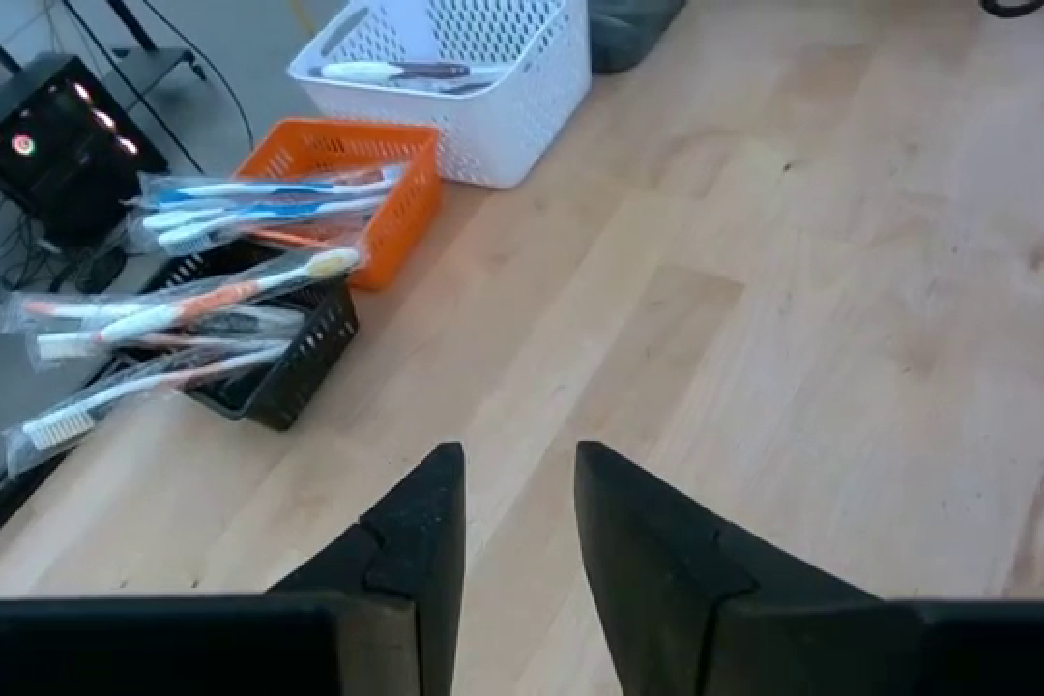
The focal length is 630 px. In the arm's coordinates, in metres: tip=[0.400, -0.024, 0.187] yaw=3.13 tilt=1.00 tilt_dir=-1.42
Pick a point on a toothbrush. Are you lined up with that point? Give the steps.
Toothbrush: pixel (333, 261)
Spot straight below the gripper: (600, 663)
Offset right in the picture ≈ -0.118 m
Offset up in the picture ≈ 0.205 m
Picture right, in the arm's axes = (cos(yaw), sin(yaw)) = (cos(3.13), sin(3.13)) = (-1.000, 0.012)
Picture up, in the arm's axes = (-sin(yaw), cos(yaw)) = (-0.012, -1.000)
Move = offset right · picture right + offset up · picture up = -0.118 · (-1.000, 0.012) + 0.205 · (-0.012, -1.000) = (0.116, -0.206) m
Goal = tip + move = (0.400, -0.024) + (0.116, -0.206) = (0.516, -0.230) m
Length of the move = √(0.116² + (-0.206)²) = 0.236 m
Lined up (within 0.02 m)? 0.236 ≥ 0.02, so no
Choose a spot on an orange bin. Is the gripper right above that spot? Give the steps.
Orange bin: pixel (312, 145)
Spot straight below the gripper: (600, 663)
Offset right in the picture ≈ -0.172 m
Offset up in the picture ≈ 0.377 m
Picture right, in the arm's axes = (cos(yaw), sin(yaw)) = (cos(3.13), sin(3.13)) = (-1.000, 0.012)
Picture up, in the arm's axes = (-sin(yaw), cos(yaw)) = (-0.012, -1.000)
Move = offset right · picture right + offset up · picture up = -0.172 · (-1.000, 0.012) + 0.377 · (-0.012, -1.000) = (0.167, -0.379) m
Goal = tip + move = (0.400, -0.024) + (0.167, -0.379) = (0.567, -0.403) m
Length of the move = √(0.167² + (-0.379)²) = 0.414 m
Lined up (within 0.02 m)? 0.414 ≥ 0.02, so no
